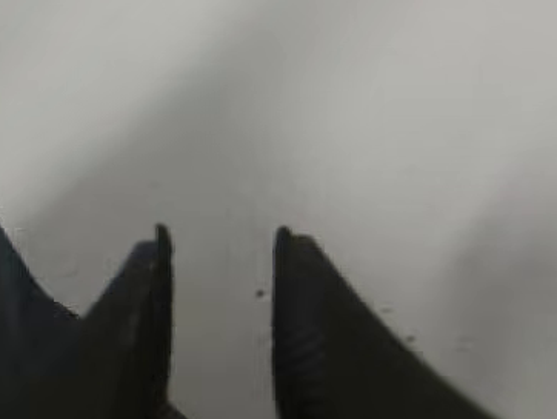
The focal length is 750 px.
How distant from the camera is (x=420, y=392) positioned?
8.0cm

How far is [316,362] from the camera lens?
8.7cm

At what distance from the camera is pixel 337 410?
0.251 ft

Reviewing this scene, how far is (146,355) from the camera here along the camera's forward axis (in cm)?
8.9

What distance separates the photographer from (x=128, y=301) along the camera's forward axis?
9.5 cm

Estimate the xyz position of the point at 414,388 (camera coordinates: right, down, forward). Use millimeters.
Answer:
(14, 18, 80)

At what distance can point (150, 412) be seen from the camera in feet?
0.303

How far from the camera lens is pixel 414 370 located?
0.084 metres

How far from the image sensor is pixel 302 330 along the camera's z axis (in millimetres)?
95

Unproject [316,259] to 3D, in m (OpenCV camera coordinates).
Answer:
(0.005, 0.007, 0.108)

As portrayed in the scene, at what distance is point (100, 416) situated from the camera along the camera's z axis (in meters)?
0.073
